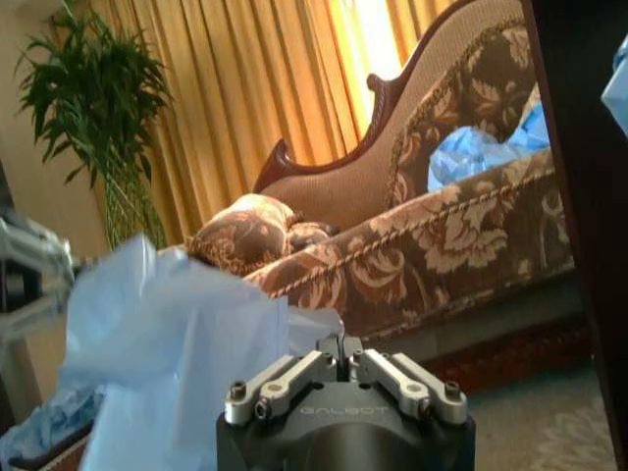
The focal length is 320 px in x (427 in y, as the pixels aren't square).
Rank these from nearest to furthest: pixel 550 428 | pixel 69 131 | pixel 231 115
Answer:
1. pixel 550 428
2. pixel 69 131
3. pixel 231 115

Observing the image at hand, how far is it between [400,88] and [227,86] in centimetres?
142.2

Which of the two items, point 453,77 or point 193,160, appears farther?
point 193,160

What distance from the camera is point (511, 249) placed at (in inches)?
28.57

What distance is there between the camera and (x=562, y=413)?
30.29 inches

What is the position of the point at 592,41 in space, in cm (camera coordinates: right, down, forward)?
(31.4, -17.2, 36.3)

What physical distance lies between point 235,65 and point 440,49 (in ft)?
5.011

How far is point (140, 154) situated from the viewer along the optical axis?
205.7cm

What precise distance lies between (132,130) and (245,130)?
837mm

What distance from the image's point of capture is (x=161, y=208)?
2.737 metres

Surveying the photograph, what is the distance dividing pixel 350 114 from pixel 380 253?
66.57 inches

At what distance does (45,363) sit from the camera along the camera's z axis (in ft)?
6.498

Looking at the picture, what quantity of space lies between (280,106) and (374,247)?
73.70 inches

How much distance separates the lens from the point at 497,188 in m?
0.757

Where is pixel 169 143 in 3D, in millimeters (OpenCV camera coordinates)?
(-1230, -609, 2625)

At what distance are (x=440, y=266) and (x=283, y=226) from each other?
764mm

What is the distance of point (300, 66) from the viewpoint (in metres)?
2.356

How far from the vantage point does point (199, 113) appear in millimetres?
2562

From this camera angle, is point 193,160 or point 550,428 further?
point 193,160

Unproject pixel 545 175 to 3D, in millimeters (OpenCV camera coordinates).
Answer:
(525, -116, 732)

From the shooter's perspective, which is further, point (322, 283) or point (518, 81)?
point (518, 81)

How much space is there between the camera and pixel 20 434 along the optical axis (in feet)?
4.307

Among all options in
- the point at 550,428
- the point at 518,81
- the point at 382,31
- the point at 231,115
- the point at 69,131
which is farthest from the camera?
the point at 231,115
